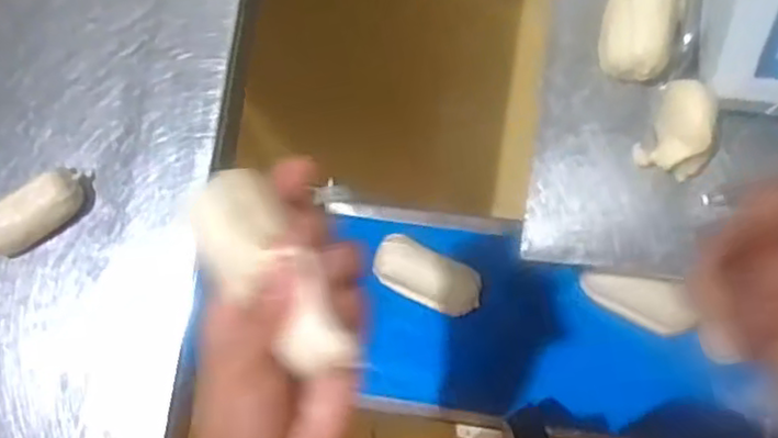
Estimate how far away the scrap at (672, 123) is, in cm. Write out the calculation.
Endpoints: (702, 82), (663, 171)
Physical size ≈ 5.6 cm
Apparent size = √((702 - 663)² + (171 - 82)²) = 97 px
Focal length ≈ 730 px
Depth = focal length · physical size / apparent size = 730 · 5.6 / 97 = 42.1 cm
